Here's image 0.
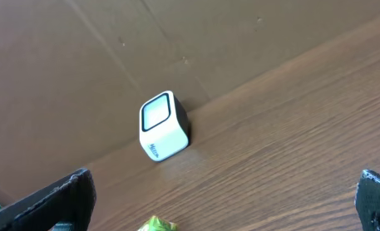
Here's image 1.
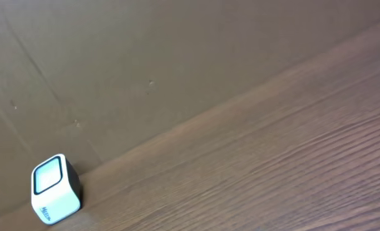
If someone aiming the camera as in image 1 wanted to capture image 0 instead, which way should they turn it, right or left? Left.
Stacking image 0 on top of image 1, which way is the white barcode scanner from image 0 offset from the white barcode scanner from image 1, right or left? Right.
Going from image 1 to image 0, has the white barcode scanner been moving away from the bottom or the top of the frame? The bottom.
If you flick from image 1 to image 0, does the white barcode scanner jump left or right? Right.
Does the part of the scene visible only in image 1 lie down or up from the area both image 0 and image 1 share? Up.
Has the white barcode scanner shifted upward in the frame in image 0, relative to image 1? Yes.
